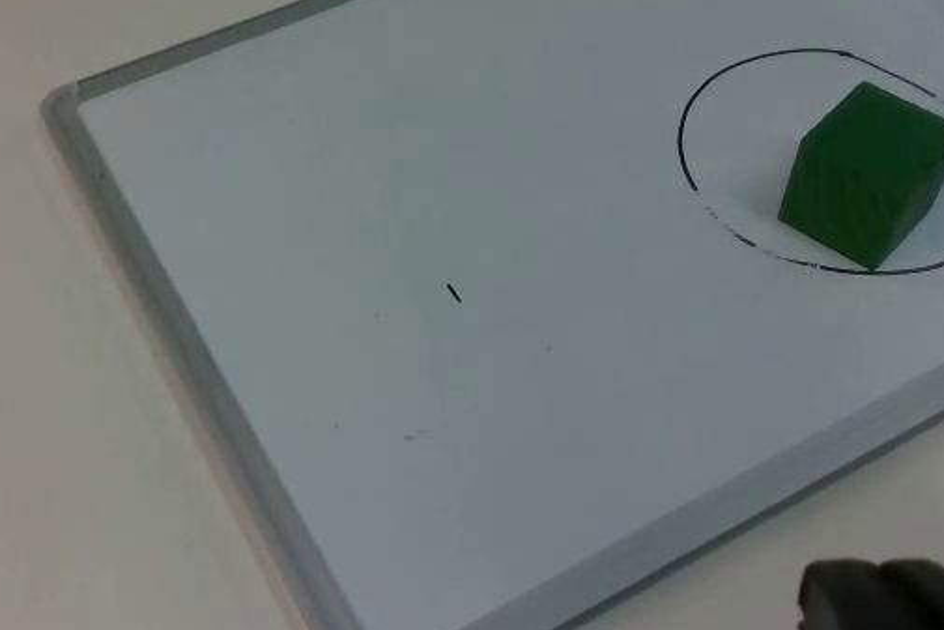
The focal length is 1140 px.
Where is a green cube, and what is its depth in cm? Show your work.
Pixel: (868, 174)
Edges: (829, 247), (903, 100)
Span in the image = √((903 − 829)² + (247 − 100)²) = 165 px
Physical span ≈ 6.8 cm
Distance = focal length × physical span / span in the image = 1140 × 6.8 / 165 = 47.0 cm
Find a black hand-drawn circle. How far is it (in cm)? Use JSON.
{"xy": [718, 204], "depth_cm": 52.9}
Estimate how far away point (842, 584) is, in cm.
11.1
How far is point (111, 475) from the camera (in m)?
0.457
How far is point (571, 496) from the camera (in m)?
0.436
